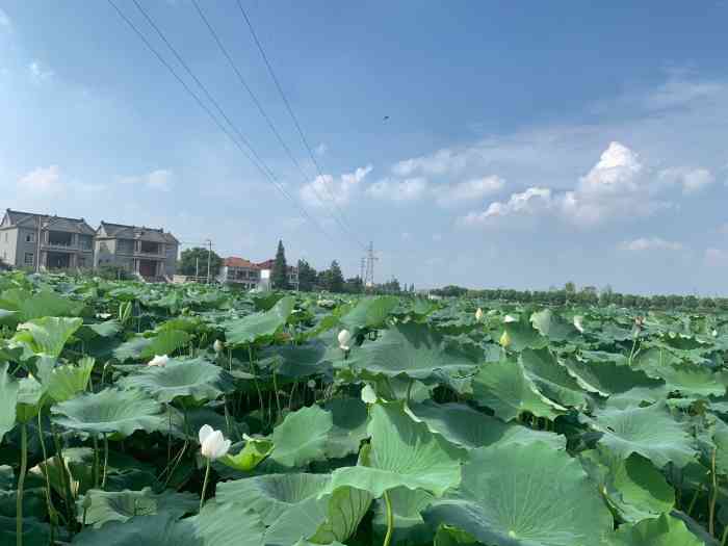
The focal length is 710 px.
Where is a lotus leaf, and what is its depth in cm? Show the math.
Location: (110, 413)
Opposite edges: (52, 412), (161, 413)
Size in the image = sqrt((161 - 52)^2 + (413 - 412)^2) = 109 px
True size ≈ 44.4 cm
Distance = focal length * true size / size in the image = 710 * 44.4 / 109 = 289.2 cm
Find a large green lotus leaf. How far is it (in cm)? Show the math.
Location: (477, 426)
Opposite edges: (412, 412), (565, 445)
Size in the image = sqrt((565 - 412)^2 + (445 - 412)^2) = 157 px
True size ≈ 61.7 cm
Distance = focal length * true size / size in the image = 710 * 61.7 / 157 = 279.0 cm
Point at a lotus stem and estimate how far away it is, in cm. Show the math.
Location: (47, 476)
Opposite edges: (39, 412), (51, 540)
Size in the image = sqrt((51 - 39)^2 + (540 - 412)^2) = 129 px
True size ≈ 46.5 cm
Distance = focal length * true size / size in the image = 710 * 46.5 / 129 = 255.9 cm
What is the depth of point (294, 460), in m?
2.67
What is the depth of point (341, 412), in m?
3.32
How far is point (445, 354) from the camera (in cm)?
330.2
